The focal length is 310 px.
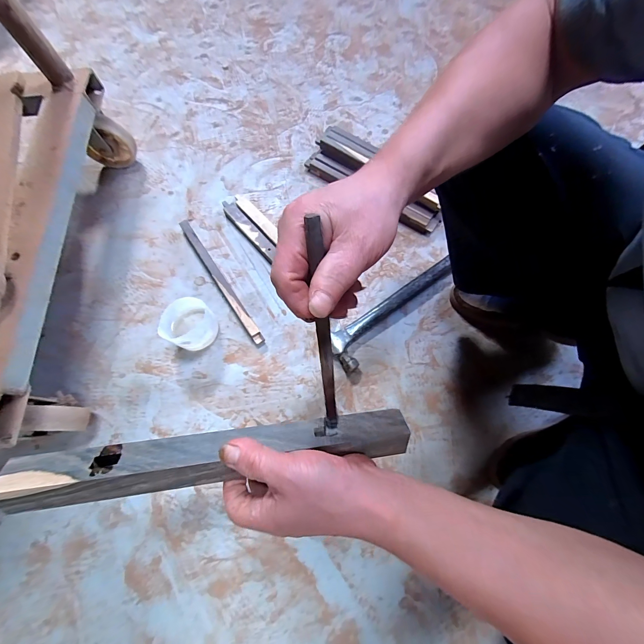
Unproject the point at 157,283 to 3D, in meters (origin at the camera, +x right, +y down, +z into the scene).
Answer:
(-0.379, -0.089, 0.705)

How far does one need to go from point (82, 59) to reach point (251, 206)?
2.671ft

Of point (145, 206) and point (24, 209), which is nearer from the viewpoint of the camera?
point (24, 209)

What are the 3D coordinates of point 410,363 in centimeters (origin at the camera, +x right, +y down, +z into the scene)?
(18.2, 8.5, 62.7)

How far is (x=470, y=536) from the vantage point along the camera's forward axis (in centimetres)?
20.4

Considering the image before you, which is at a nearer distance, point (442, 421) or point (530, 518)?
point (530, 518)

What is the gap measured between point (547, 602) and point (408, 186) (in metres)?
0.274

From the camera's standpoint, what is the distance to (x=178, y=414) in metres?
0.607

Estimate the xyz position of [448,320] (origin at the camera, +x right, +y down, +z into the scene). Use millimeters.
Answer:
(270, -3, 653)

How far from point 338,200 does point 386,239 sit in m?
0.040

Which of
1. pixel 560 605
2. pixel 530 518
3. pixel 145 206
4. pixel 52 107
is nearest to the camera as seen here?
pixel 560 605

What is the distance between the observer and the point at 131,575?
523 mm

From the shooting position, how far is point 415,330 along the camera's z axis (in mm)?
649

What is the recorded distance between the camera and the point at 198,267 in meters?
0.705

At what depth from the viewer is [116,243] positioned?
0.745m

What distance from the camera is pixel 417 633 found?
0.490 m

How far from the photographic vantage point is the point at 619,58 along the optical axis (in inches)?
8.81

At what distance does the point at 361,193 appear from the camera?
201 mm

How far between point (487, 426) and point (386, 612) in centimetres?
36.0

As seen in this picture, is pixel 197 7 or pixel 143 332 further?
pixel 197 7

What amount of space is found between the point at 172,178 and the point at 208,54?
0.489m

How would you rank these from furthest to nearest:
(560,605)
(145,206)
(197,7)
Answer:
(197,7)
(145,206)
(560,605)

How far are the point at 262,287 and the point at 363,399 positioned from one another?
327 millimetres
